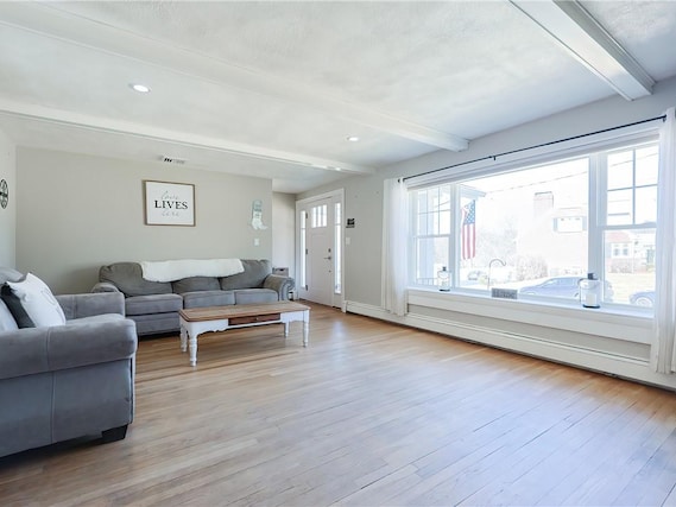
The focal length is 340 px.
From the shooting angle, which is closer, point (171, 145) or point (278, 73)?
point (278, 73)

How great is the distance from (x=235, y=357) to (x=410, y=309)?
2416 millimetres

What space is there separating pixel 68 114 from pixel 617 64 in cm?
440

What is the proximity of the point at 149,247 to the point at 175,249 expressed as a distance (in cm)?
34

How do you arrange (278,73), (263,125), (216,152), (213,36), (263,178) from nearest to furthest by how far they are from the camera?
(213,36), (278,73), (263,125), (216,152), (263,178)

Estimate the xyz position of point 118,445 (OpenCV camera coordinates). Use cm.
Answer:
(-115, 101, 181)

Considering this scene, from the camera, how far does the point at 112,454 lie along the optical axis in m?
1.73

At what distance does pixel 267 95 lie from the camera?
2.62 meters

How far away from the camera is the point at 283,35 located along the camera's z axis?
2.05 m

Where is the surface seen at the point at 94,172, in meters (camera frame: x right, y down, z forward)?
(-3.20, -1.06, 4.54)

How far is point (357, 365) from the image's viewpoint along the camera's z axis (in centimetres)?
308

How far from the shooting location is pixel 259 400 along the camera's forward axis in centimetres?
234

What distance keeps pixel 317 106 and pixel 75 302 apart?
257 centimetres

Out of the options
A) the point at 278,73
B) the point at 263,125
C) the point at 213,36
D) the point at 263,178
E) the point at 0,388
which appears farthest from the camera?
the point at 263,178

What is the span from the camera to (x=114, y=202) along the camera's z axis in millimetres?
4671

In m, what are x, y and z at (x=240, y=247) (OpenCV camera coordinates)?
(-1.60, -0.10, 5.65)

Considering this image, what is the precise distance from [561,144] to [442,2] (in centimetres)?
203

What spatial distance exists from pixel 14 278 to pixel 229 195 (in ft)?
11.1

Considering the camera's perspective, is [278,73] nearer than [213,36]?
No

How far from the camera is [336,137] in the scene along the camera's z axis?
152 inches

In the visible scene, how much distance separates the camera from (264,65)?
2403mm

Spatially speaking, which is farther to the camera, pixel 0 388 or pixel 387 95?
pixel 387 95

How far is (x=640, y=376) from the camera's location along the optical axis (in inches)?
104
